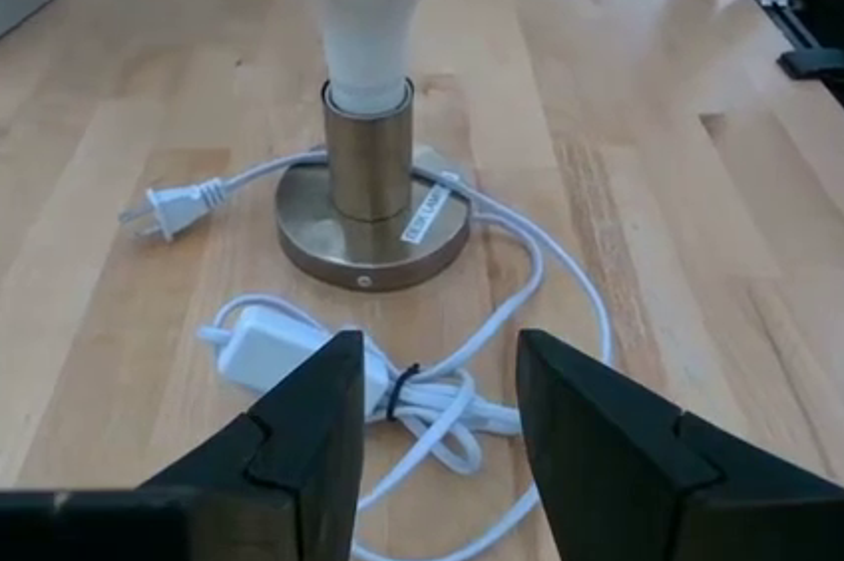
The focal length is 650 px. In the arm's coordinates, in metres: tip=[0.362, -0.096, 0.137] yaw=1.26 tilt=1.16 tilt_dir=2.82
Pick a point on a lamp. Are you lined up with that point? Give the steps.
Lamp: at (367, 56)
Spot straight below the gripper: below the image
Error right in the image ≈ -0.014 m
Error up in the image ≈ 0.158 m
Image right, in the arm's axes = (cos(yaw), sin(yaw)) = (cos(1.26), sin(1.26)) = (0.306, 0.952)
Image up, in the arm's axes = (-sin(yaw), cos(yaw)) = (-0.952, 0.306)
Move = error right · image right + error up · image up = -0.014 · (0.306, 0.952) + 0.158 · (-0.952, 0.306) = (-0.155, 0.035) m
Target = tip + move = (0.362, -0.096) + (-0.155, 0.035) = (0.207, -0.061) m
Distance to move = √((-0.155)² + 0.035²) = 0.159 m
Lined up (within 0.02 m)? 0.159 ≥ 0.02, so no
